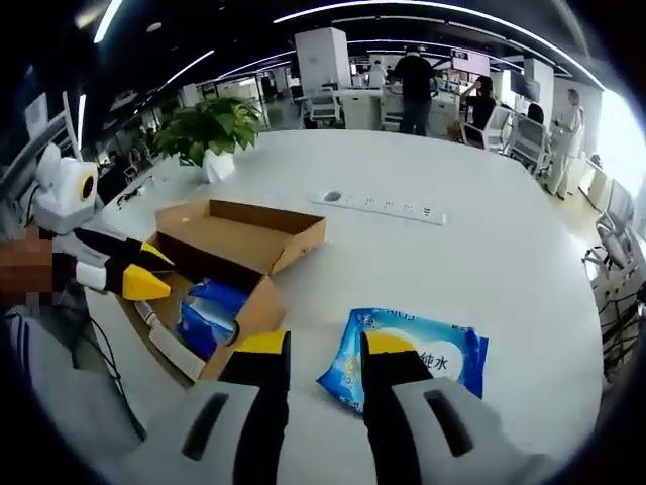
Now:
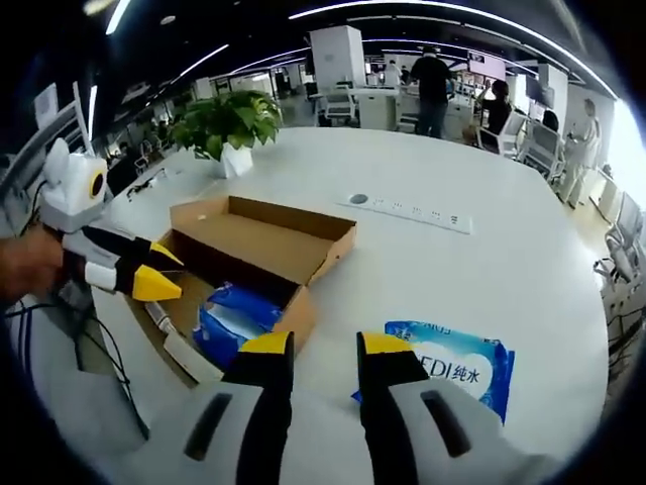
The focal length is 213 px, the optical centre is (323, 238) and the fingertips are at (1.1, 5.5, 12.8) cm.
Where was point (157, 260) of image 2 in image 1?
[148, 260]
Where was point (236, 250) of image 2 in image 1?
[215, 248]
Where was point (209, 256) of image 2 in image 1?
[192, 255]
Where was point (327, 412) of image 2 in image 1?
[306, 404]
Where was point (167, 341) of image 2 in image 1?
[152, 333]
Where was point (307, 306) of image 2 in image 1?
[273, 295]
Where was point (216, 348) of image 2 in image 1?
[195, 336]
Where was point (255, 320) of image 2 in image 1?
[227, 309]
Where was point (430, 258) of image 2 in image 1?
[400, 249]
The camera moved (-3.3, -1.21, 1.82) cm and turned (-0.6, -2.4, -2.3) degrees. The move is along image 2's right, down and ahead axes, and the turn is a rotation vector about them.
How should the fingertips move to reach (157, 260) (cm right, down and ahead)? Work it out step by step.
In image 1: (148, 260)
Lens distortion: too large to triangulate
Depth ~ 18.0 cm
Right of the camera ~ -18.1 cm
Down from the camera ~ 2.3 cm
From the fingertips = (right, down, depth) - fingertips = (-18.1, 2.3, 18.0) - (1.1, 5.5, 12.8) = (-19.2, -3.2, 5.2) cm
Between the fingers? no
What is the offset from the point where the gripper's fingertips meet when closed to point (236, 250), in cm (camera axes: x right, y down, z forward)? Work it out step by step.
In image 1: (215, 248)
Lens distortion: too large to triangulate
Depth ~ 26.6 cm
Right of the camera ~ -11.5 cm
Down from the camera ~ 1.5 cm
From the fingertips = (right, down, depth) - fingertips = (-11.5, 1.5, 26.6) - (1.1, 5.5, 12.8) = (-12.6, -4.0, 13.8) cm
Between the fingers? no
